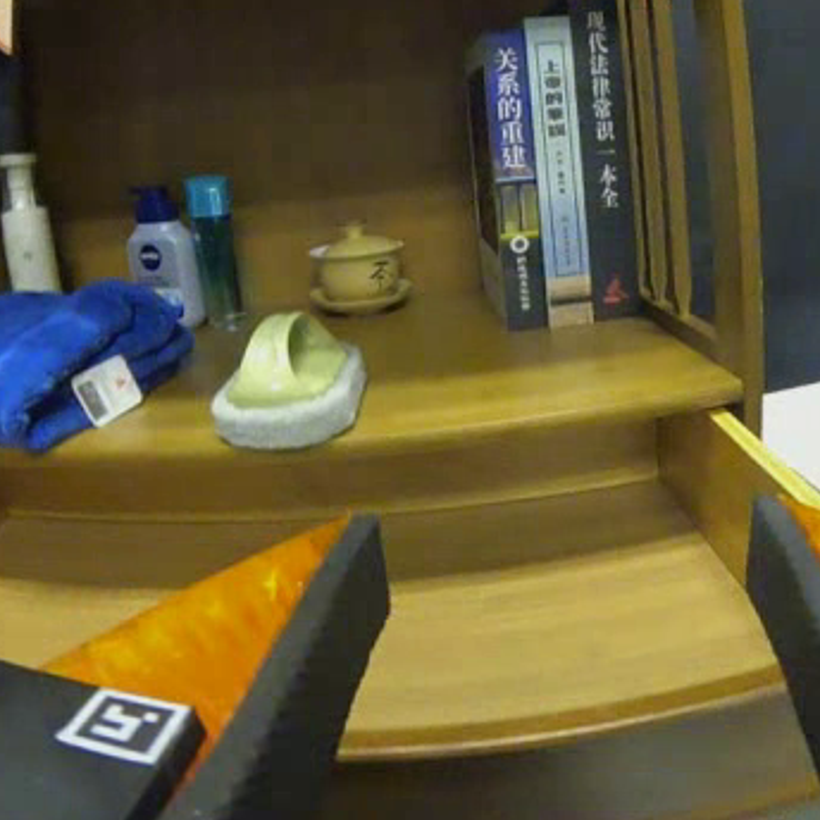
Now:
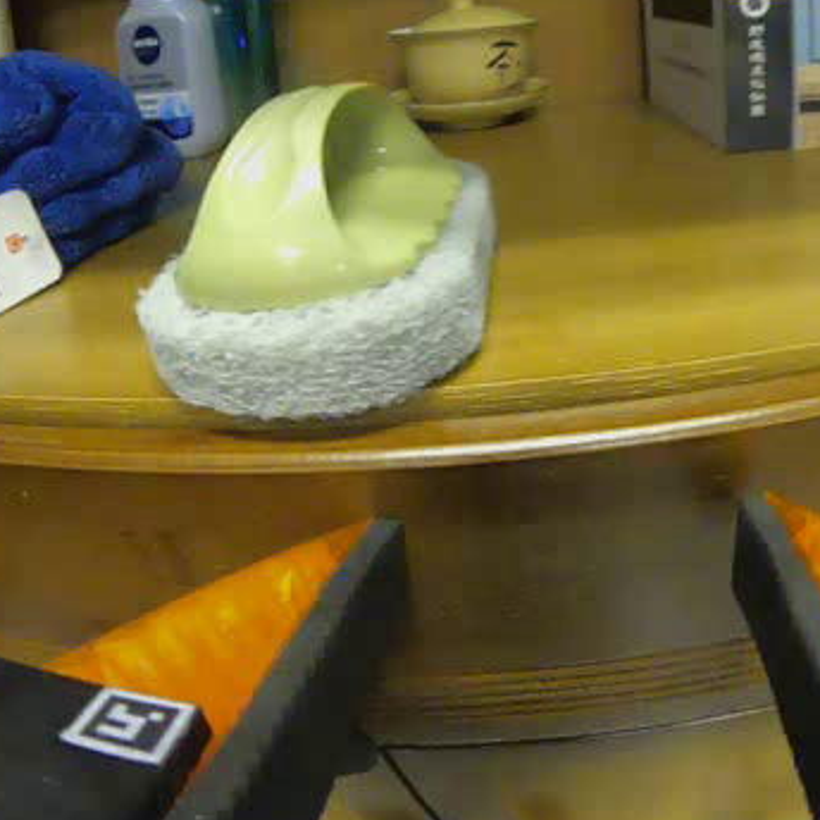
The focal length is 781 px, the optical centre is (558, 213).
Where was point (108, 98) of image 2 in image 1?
[157, 307]
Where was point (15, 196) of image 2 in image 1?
[117, 359]
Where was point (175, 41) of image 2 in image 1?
[170, 256]
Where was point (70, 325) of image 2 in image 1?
[148, 424]
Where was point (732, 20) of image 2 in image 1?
[507, 254]
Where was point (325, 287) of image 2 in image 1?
[291, 399]
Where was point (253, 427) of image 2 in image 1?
[266, 451]
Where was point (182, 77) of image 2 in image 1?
[175, 279]
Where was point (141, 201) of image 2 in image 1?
[175, 361]
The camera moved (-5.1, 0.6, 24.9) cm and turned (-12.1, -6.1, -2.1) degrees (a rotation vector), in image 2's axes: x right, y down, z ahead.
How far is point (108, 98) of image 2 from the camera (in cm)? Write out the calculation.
Same point in image 1: (157, 307)
Lens distortion: too large to triangulate
Depth by eye ≈ 25.0 cm
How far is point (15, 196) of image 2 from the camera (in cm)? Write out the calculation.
Same point in image 1: (117, 359)
Lens distortion: too large to triangulate
Depth by eye ≈ 21.0 cm
